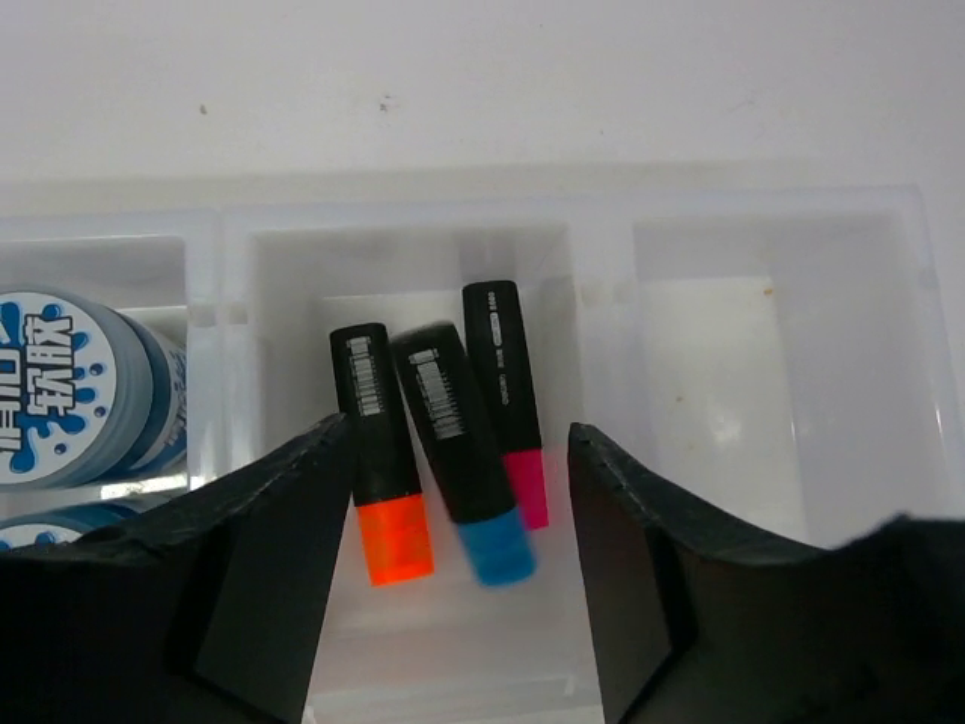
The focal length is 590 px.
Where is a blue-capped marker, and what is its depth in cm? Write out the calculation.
Position in the image: (460, 468)
Edges: (420, 328), (506, 584)
Size in pixels = sqrt((506 - 420)^2 + (584 - 328)^2) = 270 px
Actual size ≈ 10.0 cm
Distance = focal length * actual size / size in pixels = 590 * 10.0 / 270 = 21.9 cm
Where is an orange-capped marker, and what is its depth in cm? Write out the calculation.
Position in the image: (380, 483)
Edges: (357, 326), (404, 581)
Size in pixels = sqrt((404 - 357)^2 + (581 - 326)^2) = 259 px
Actual size ≈ 9.9 cm
Distance = focal length * actual size / size in pixels = 590 * 9.9 / 259 = 22.6 cm
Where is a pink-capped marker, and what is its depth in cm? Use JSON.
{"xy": [502, 401], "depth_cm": 24.3}
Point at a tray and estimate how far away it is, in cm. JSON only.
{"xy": [784, 213], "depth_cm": 20.4}
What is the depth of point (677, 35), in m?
0.29
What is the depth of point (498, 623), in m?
0.25
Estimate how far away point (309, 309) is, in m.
0.25
